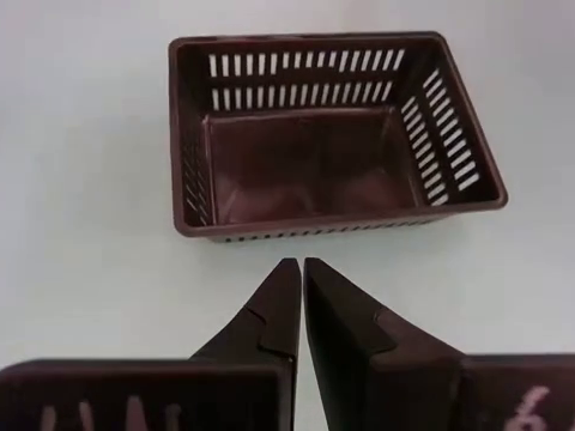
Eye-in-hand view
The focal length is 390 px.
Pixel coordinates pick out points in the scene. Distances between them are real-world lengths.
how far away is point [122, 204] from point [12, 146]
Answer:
~7.5 cm
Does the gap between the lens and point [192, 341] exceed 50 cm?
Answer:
no
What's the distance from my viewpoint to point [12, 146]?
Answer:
~22.0 cm
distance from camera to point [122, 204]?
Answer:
~21.7 cm
